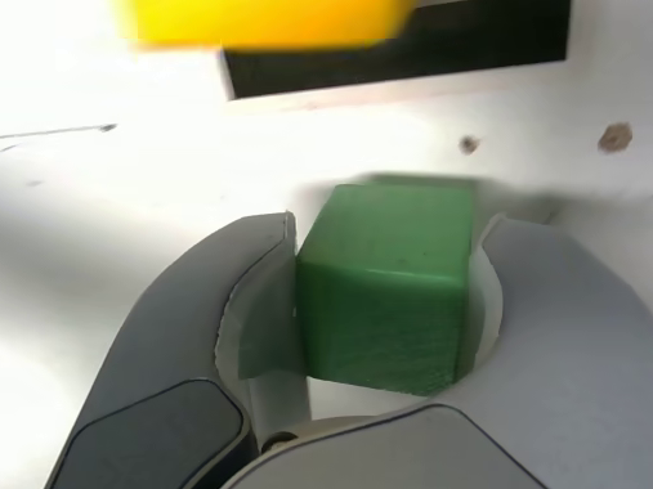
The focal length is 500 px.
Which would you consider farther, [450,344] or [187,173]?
[187,173]

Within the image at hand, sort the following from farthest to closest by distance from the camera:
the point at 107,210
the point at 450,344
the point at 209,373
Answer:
the point at 107,210 → the point at 450,344 → the point at 209,373

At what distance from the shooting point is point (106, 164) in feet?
0.629

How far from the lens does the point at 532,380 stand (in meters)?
0.067

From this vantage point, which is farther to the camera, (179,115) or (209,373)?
(179,115)

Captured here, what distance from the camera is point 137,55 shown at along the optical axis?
16.4cm

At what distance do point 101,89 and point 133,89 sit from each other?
0.52 inches

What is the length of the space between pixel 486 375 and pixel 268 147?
0.122 m

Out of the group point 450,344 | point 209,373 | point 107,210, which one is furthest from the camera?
point 107,210

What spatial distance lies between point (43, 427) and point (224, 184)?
10.54 inches

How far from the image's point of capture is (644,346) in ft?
0.237

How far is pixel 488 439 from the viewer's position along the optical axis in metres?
0.060

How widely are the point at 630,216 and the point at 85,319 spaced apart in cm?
24.1

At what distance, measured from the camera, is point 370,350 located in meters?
0.124

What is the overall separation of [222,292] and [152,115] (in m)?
0.108

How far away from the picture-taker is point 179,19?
0.071 metres

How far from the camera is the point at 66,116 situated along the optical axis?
0.184m

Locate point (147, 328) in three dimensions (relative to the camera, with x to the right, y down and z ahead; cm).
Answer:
(-3.1, 1.5, 8.5)

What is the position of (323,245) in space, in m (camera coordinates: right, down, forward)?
(-0.001, 0.000, 0.122)

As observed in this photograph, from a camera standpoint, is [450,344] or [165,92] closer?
[450,344]

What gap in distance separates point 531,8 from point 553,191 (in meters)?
0.053

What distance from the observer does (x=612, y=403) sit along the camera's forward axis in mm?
64

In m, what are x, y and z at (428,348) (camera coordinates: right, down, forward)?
(0.024, 0.025, 0.119)
